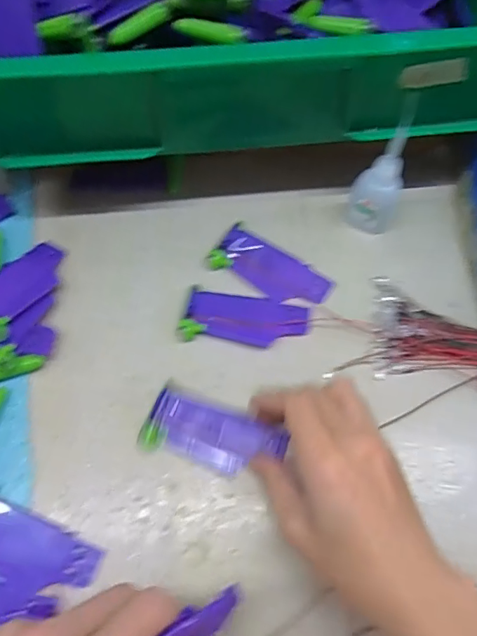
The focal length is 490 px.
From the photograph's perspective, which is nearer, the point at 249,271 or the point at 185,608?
the point at 185,608

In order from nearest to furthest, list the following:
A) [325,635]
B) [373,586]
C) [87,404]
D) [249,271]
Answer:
[373,586], [325,635], [87,404], [249,271]

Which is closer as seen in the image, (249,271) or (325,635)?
(325,635)

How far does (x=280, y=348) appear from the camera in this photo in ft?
1.132

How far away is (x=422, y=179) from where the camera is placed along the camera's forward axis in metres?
0.432

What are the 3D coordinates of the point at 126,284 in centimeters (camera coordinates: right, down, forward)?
(-8.2, -2.4, 35.8)

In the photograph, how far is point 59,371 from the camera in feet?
1.087

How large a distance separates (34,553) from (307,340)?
0.216 meters

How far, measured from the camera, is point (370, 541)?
22.9 cm

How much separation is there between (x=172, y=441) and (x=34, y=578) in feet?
0.351

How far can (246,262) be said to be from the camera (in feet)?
1.201

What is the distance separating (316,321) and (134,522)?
17.8 cm

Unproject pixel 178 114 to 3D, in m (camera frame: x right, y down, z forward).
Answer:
(-0.043, -0.145, 0.350)

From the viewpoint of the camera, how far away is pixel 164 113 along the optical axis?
1.141ft

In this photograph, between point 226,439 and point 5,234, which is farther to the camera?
point 5,234

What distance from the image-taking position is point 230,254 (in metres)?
0.367

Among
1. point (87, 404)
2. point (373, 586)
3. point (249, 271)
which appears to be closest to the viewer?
point (373, 586)

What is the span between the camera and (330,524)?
0.770 feet

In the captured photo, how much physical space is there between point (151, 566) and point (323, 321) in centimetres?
19.3

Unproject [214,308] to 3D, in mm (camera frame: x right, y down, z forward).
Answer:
(-17, -7, 350)

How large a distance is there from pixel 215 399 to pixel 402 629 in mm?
162

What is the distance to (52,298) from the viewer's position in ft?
1.148

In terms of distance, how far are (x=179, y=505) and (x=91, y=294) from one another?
0.523 feet
